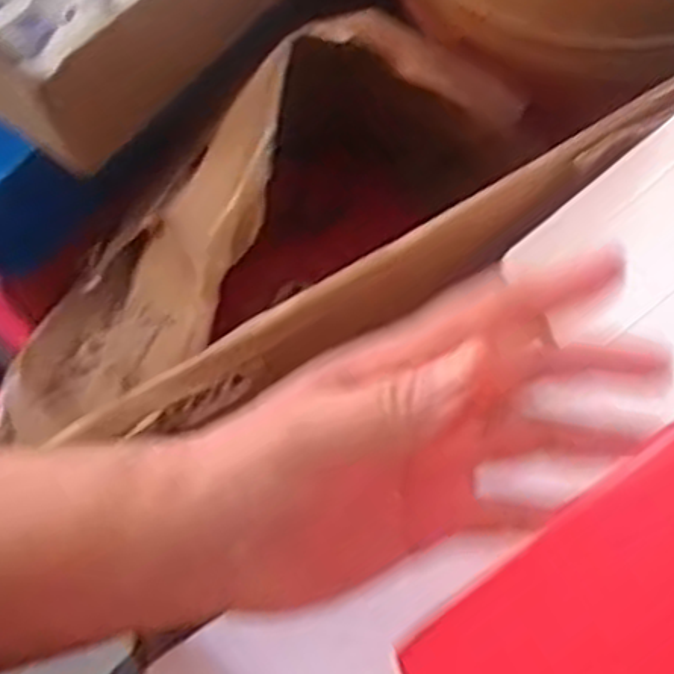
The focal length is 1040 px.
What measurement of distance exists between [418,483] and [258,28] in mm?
511

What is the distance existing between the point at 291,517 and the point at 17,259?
56.0 cm

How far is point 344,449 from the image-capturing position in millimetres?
278

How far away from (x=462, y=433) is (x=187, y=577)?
8.9 centimetres

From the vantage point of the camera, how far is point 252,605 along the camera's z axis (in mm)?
325

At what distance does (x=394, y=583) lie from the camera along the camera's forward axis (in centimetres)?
33.6

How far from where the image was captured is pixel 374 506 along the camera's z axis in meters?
0.31

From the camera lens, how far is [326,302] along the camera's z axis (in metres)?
0.40

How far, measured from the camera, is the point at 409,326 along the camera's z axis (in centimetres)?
31.7

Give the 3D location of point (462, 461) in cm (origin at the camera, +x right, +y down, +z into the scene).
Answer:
(4.0, 3.8, 33.2)

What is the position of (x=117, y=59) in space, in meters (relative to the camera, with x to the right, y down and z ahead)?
(-0.141, -0.181, 0.677)

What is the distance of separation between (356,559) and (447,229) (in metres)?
0.13

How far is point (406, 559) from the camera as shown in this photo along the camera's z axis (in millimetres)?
337

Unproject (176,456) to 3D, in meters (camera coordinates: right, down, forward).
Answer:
(-0.044, 0.032, 0.313)

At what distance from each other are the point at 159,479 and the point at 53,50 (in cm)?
42.1

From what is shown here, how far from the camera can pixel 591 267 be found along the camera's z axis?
0.32 meters

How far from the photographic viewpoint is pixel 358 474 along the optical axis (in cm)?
28.8

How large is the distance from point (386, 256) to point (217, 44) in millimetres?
387
